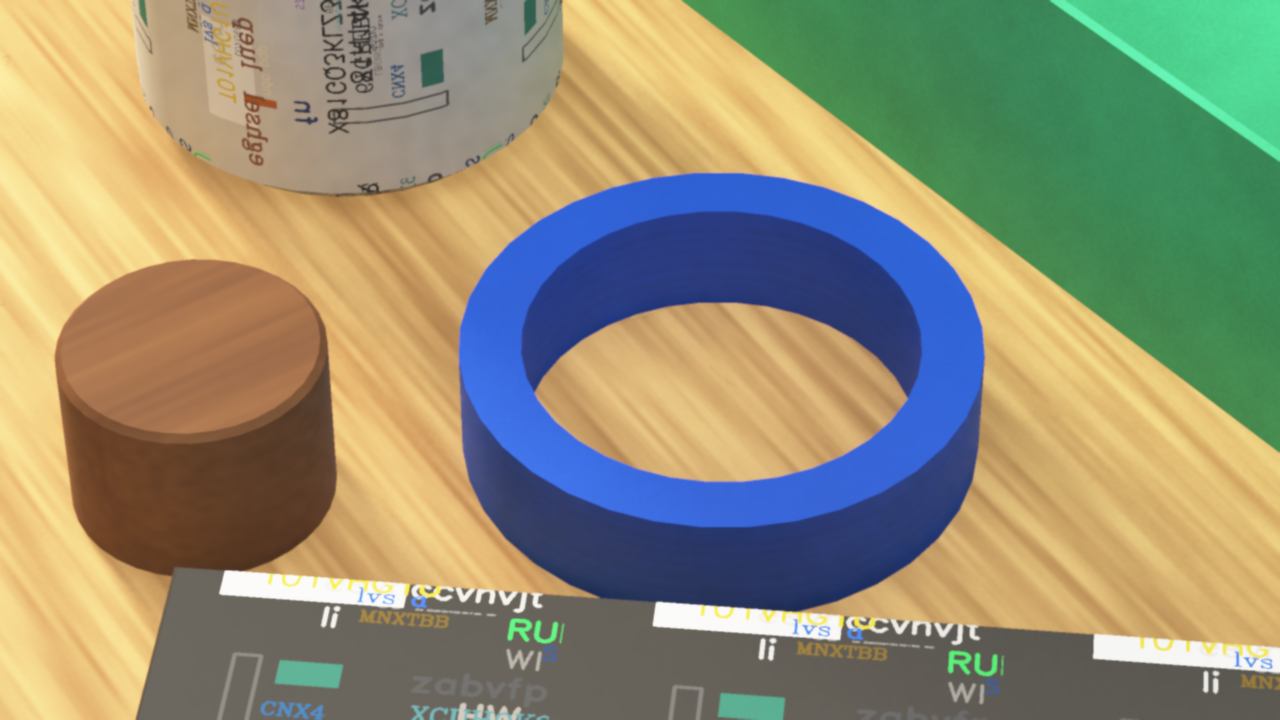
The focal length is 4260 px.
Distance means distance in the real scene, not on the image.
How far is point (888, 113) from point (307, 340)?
0.15 metres

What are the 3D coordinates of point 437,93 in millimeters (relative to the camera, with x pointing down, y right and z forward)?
(-53, -41, 856)

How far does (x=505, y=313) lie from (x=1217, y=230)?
136 millimetres

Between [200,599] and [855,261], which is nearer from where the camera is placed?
[200,599]

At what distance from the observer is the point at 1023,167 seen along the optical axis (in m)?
0.85

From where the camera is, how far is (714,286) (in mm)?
848

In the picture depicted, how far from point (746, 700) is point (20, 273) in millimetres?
215

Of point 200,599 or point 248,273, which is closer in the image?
point 200,599

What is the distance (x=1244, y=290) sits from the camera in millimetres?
805

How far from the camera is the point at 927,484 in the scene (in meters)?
0.79

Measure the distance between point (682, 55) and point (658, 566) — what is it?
166 millimetres

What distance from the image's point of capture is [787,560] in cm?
77.8

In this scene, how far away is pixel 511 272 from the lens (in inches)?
32.36

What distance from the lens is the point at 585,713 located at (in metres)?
0.71

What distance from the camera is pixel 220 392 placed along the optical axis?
77.8 cm

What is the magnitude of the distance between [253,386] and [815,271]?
0.12 metres

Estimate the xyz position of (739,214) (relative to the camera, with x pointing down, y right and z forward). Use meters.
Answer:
(-0.029, 0.019, 0.835)

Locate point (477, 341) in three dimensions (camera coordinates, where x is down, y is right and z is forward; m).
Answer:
(-0.004, -0.031, 0.807)

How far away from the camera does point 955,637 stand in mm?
727

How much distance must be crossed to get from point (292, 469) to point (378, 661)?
0.240ft
